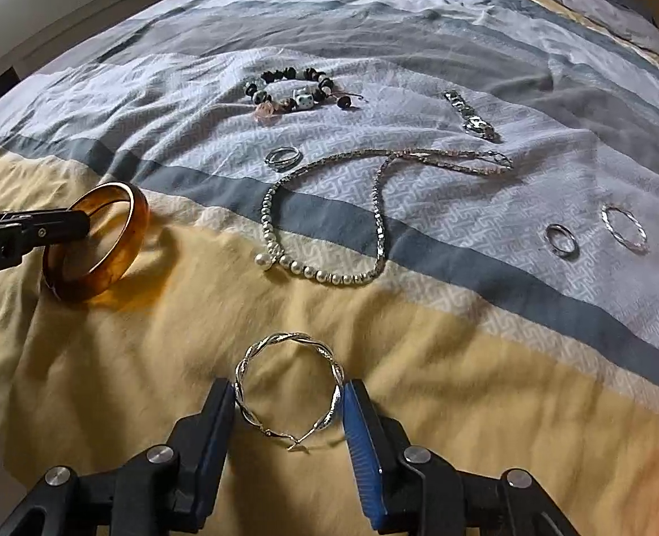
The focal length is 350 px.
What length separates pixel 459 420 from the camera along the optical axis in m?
0.111

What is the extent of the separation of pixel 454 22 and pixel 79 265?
1.674 ft

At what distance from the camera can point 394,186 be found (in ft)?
0.573

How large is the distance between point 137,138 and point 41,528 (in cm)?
25.6

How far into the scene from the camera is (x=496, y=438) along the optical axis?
0.348 feet

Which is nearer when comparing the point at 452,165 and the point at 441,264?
the point at 441,264

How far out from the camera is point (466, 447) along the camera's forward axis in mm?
105

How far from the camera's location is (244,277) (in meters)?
0.146

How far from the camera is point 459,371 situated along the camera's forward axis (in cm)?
12.1

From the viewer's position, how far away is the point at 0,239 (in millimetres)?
100

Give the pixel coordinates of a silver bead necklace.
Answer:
(337, 270)

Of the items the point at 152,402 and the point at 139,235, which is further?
the point at 139,235

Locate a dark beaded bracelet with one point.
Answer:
(292, 88)

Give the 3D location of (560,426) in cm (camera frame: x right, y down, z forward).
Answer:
(9.4, 5.9, 10.5)

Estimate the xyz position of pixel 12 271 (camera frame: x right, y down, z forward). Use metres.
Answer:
(-0.199, -0.004, 0.154)

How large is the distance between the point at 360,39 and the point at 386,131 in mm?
186

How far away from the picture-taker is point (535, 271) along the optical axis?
146 millimetres

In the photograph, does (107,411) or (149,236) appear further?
(149,236)

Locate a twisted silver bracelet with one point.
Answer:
[281,341]

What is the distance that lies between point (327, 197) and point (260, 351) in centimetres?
8.4

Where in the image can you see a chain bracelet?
(471, 117)
